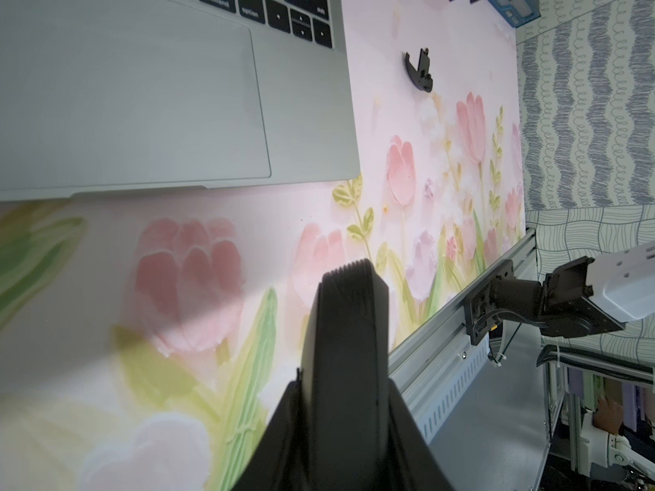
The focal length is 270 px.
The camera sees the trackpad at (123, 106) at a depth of 5.2 in.
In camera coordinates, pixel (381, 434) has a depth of 2.4 in.
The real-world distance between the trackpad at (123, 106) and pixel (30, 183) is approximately 1.9 in.
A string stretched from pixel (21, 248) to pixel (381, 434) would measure 6.0 in.
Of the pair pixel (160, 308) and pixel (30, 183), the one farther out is pixel (160, 308).
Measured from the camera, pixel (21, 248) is 4.7 in away.
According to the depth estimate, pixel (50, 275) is 4.9 in from the camera.
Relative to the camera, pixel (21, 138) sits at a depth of 4.5 in.
